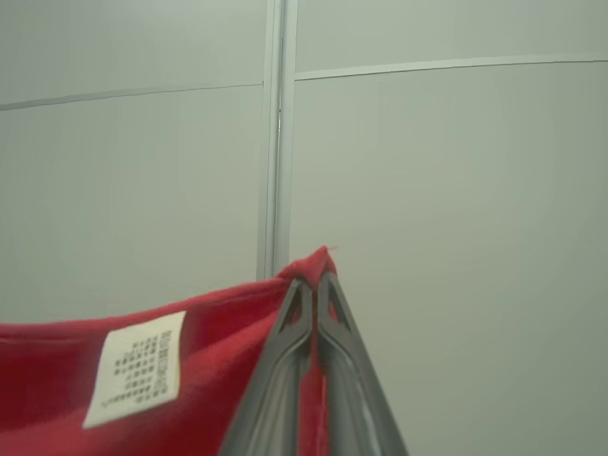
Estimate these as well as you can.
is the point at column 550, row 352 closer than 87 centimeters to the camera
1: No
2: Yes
2
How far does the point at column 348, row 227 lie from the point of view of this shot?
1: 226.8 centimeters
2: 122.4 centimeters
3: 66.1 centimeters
3
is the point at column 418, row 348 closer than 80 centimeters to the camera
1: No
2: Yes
2
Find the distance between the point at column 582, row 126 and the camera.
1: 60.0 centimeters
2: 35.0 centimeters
1
